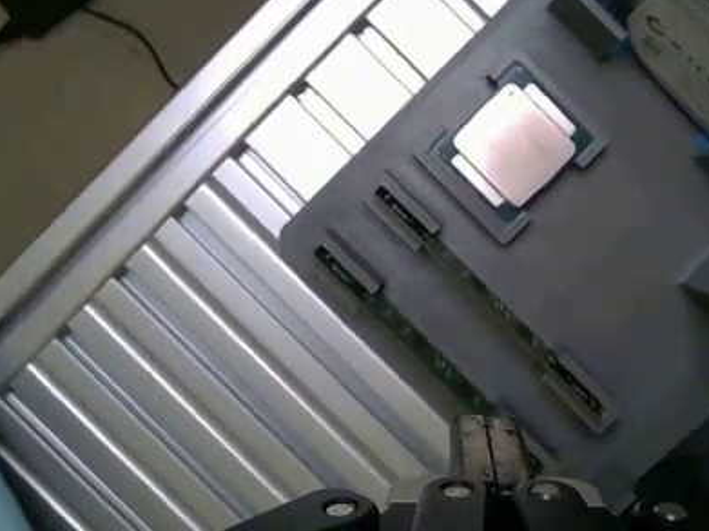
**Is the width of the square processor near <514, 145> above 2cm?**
Yes.

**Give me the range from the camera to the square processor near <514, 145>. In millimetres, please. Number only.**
305

